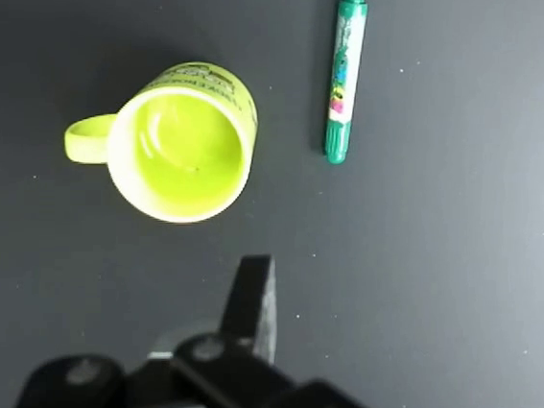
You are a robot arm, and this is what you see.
<question>What depth would a depth sensor at the camera report for the marker at column 344, row 78?</question>
<answer>~48.8 cm</answer>
<question>Looking at this photo, what's the depth of pixel column 359, row 32?</question>
<answer>~47.8 cm</answer>
<question>What's the distance to pixel column 201, row 201 from the camera position?</question>
<answer>~46.4 cm</answer>
<question>What's the depth of pixel column 411, row 141 in this frame?</question>
<answer>~52.1 cm</answer>
